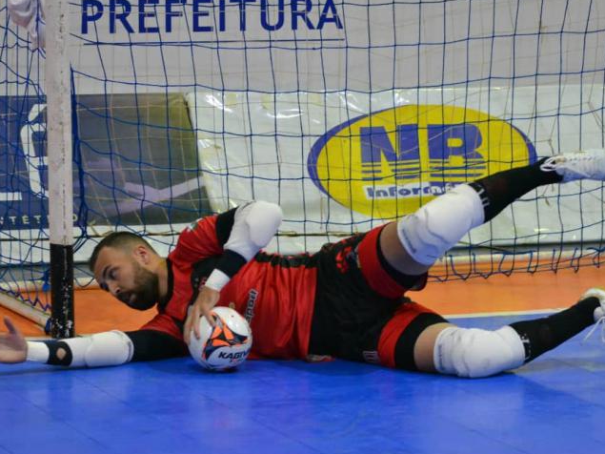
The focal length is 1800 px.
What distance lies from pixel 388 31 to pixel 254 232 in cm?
854

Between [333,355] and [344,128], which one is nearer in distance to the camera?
[333,355]

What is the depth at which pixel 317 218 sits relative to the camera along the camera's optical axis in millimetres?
13620

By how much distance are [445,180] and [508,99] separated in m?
1.07

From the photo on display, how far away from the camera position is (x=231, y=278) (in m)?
7.22

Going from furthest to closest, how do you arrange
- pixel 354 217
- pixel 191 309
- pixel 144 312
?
pixel 354 217 > pixel 144 312 > pixel 191 309

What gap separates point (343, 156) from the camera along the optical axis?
45.7 feet

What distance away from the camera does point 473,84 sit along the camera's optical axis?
15.1m

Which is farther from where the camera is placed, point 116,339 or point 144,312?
point 144,312

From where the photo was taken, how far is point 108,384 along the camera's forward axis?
23.2 ft

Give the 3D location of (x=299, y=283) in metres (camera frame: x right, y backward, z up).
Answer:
(-0.01, -7.55, -0.24)

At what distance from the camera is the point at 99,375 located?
24.1 feet

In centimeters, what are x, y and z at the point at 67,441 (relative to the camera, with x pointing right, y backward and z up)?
(-77, -585, -70)

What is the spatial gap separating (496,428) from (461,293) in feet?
15.5

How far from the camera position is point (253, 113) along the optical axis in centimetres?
1411

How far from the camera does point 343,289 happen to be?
742cm

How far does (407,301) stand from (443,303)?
2.52 metres

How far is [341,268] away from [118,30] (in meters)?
7.43

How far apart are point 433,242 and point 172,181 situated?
22.9 ft

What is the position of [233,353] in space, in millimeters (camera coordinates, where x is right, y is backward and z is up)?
(-271, -7085, -498)

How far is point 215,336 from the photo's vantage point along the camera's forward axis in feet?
23.1

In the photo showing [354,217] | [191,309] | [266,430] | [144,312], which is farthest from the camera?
[354,217]

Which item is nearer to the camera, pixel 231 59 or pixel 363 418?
pixel 363 418
